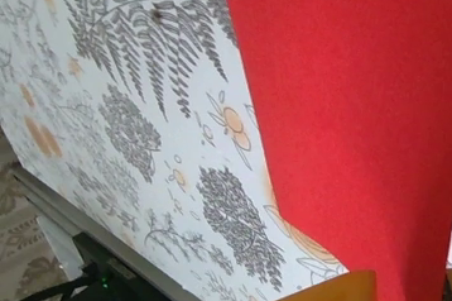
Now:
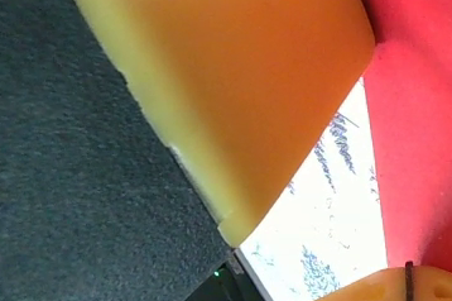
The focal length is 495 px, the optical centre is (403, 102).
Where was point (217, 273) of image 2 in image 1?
[104, 280]
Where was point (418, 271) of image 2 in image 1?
on the gripper
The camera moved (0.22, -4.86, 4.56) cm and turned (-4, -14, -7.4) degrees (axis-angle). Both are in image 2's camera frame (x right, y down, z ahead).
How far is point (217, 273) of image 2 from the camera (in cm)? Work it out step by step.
In image 1: (104, 280)
Lens distortion: small
Corrected for the turn = (104, 280) rotated by (4, 14, 7.4) degrees = (239, 198)
Disparity in y = 198 - 273 = -75 px
Pixels from centre = 198 - 102 = 96 px
Depth = (focal length · move down - pixels from centre · move ahead) / disparity = (495 · (-4.86) - 96 · 4.56) / (-75) = (-2405.7 - 437.76) / (-75) = -2843.46 / (-75) = 37.9 cm
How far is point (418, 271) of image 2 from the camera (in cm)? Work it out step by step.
In image 1: it moves with the camera, so can't triangulate
Estimated depth ≈ 8.7 cm
